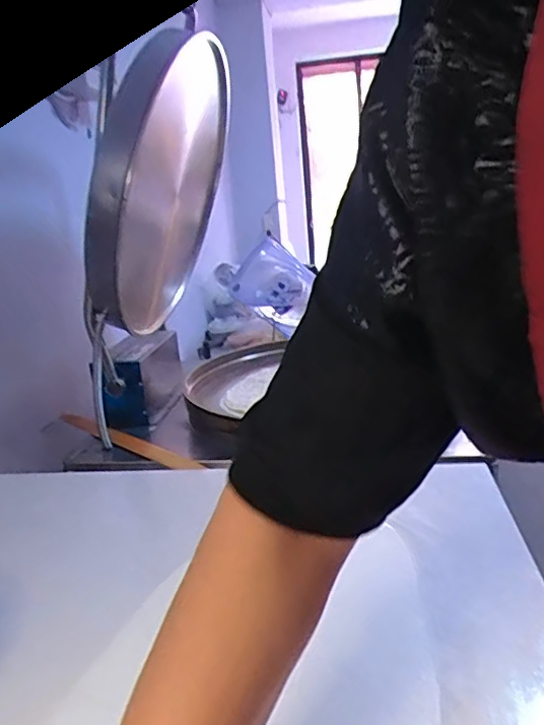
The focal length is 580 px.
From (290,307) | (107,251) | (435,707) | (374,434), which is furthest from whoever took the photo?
(290,307)

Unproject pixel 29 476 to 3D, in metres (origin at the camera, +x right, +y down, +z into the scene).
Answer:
(-0.335, 0.158, 0.800)

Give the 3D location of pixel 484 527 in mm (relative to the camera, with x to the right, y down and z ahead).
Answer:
(215, 167, 584)

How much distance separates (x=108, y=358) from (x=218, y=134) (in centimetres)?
62.8

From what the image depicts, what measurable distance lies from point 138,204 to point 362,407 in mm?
844

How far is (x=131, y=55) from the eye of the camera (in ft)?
2.804

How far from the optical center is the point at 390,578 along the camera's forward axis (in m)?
0.543

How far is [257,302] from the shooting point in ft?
7.039

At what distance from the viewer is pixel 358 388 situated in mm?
292

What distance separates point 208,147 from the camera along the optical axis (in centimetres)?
134.1

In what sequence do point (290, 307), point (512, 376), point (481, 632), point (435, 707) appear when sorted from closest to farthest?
point (512, 376), point (435, 707), point (481, 632), point (290, 307)

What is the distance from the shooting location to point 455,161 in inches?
7.99

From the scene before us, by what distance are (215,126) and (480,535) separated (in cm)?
110.3

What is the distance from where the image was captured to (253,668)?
11.34 inches

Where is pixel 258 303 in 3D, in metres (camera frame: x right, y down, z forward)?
(-0.051, -0.220, 2.144)

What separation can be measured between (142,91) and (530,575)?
83.6 cm

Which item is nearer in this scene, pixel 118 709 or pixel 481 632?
pixel 118 709

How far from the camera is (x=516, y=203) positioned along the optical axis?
0.201 meters

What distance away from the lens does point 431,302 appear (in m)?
0.228

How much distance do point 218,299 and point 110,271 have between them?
5.124 feet

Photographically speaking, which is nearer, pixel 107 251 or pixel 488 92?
pixel 488 92

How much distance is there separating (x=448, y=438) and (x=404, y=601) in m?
0.297

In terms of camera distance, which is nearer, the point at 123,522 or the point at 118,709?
the point at 118,709
